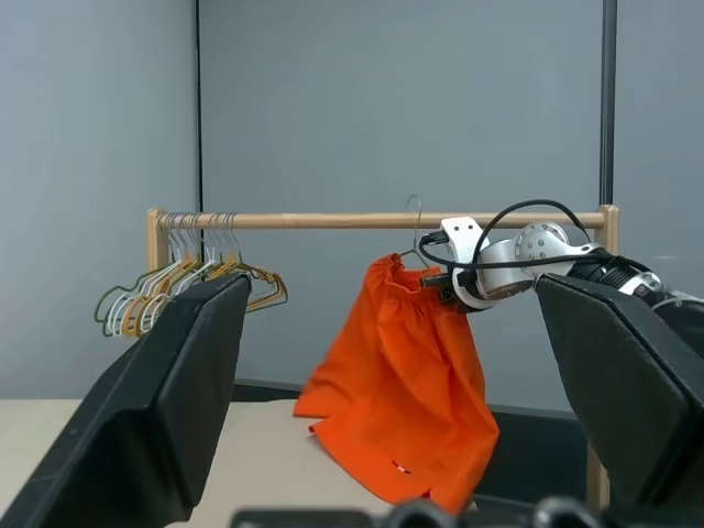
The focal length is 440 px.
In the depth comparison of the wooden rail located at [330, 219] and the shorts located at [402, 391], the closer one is the shorts.
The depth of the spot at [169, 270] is 73 cm.
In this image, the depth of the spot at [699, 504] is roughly 6 cm.
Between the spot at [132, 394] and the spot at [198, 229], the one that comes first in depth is the spot at [132, 394].
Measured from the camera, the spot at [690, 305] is 29 cm away.
